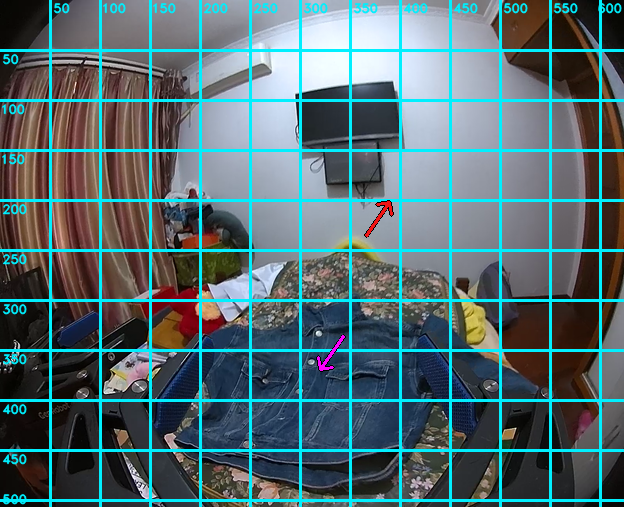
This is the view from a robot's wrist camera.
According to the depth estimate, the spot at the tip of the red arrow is 1.63 meters from the camera.
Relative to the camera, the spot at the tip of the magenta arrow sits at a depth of 0.53 meters.
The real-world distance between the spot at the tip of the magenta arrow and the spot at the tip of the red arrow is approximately 1.40 meters.
